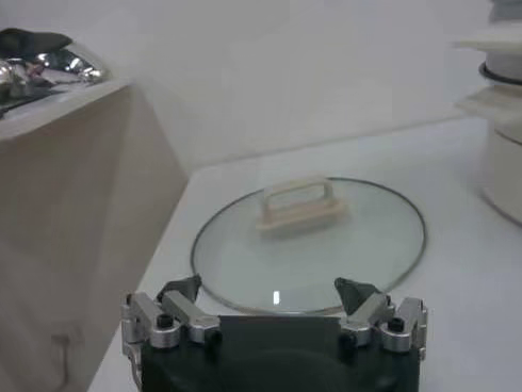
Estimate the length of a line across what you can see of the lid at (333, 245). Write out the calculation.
True size ≈ 27.4 cm
Edges: (193, 245), (424, 245)
Size in the image = 424 − 193 = 231 px
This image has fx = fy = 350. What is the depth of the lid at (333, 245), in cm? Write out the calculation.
Depth = focal length × true size / size in the image = 350 × 27.4 / 231 = 41.5 cm
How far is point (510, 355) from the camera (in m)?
0.248
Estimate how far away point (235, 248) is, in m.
0.432
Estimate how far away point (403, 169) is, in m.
0.527
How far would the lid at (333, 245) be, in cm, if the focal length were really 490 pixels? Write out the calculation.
Depth = focal length × true size / size in the image = 490 × 27.4 / 231 = 58.1 cm
